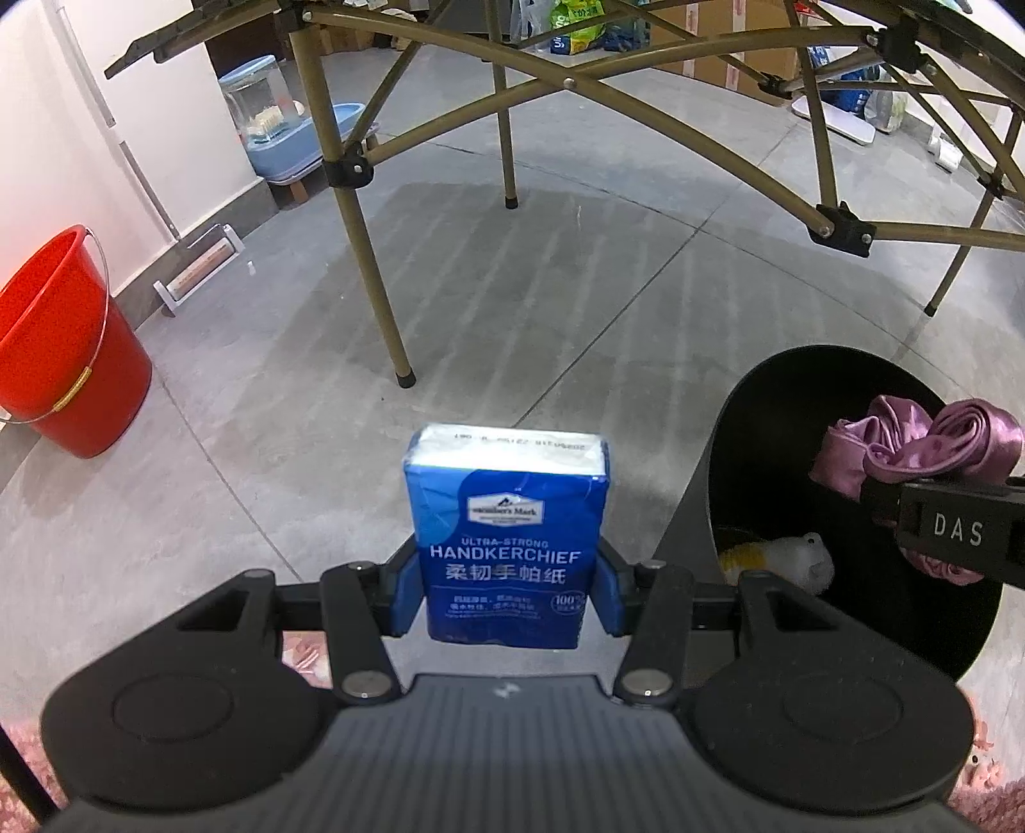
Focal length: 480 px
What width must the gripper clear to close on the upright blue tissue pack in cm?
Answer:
I'd estimate 5.0 cm.
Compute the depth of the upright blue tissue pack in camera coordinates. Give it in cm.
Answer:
I'd say 12.5 cm.
